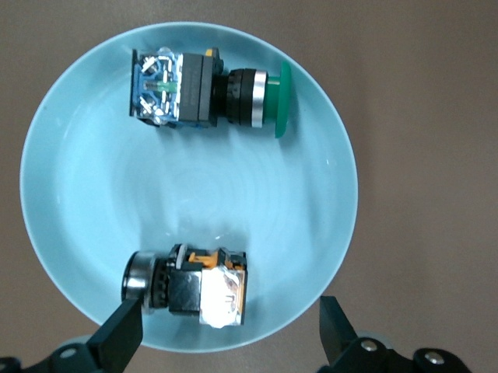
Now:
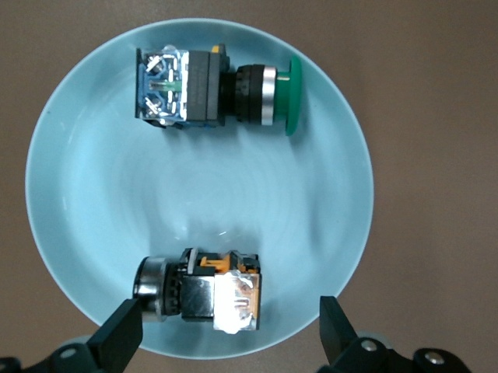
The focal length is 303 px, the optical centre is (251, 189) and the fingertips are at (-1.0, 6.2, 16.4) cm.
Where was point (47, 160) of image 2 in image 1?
[42, 154]
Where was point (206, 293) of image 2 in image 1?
[193, 288]
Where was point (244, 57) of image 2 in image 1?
[238, 61]
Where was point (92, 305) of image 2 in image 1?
[82, 297]
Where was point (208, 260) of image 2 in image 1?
[197, 256]
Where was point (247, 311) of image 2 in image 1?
[232, 306]
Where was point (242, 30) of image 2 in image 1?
[235, 35]
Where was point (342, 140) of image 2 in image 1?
[329, 143]
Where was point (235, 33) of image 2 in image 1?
[228, 37]
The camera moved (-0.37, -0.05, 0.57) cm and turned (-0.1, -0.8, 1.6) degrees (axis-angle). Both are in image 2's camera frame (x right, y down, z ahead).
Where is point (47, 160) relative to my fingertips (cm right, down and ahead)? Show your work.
Match in image 1: (42, 154)
Lens distortion: small
Corrected for the turn = (42, 154) rotated by (0.1, 0.8, -1.6) degrees = (47, 160)
Disparity in x = 47 - 47 = 0 px, too small to triangulate
Depth by eye ≈ 16.3 cm
Right of the camera = (x - centre x) · depth / focal length = (47 - 251) · 16.3 / 303 = -11.0 cm
Down from the camera = (y - centre y) · depth / focal length = (160 - 189) · 16.3 / 303 = -1.6 cm
From the fingertips = (right, down, depth) - fingertips = (-11.0, -1.6, 16.3) - (-1.0, 6.2, 16.4) = (-10.0, -7.8, -0.1) cm
Would closing now pinch that exact spot? no
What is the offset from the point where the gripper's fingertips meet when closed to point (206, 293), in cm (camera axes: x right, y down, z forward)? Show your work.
Match in image 1: (193, 288)
Lens distortion: small
Corrected for the turn = (193, 288) rotated by (0.1, 0.8, -1.6) degrees = (200, 289)
Disparity in x = 200 - 206 = -6 px, too small to triangulate
Depth by eye ≈ 15.9 cm
Right of the camera = (x - centre x) · depth / focal length = (206 - 251) · 15.9 / 303 = -2.4 cm
Down from the camera = (y - centre y) · depth / focal length = (293 - 189) · 15.9 / 303 = 5.5 cm
From the fingertips = (right, down, depth) - fingertips = (-2.4, 5.5, 15.9) - (-1.0, 6.2, 16.4) = (-1.4, -0.7, -0.5) cm
Would closing now pinch that exact spot? yes
